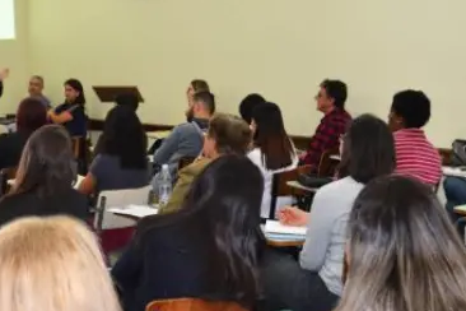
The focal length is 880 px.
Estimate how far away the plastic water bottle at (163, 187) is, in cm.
516.4
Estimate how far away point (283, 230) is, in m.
3.89
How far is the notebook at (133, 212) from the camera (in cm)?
432.8
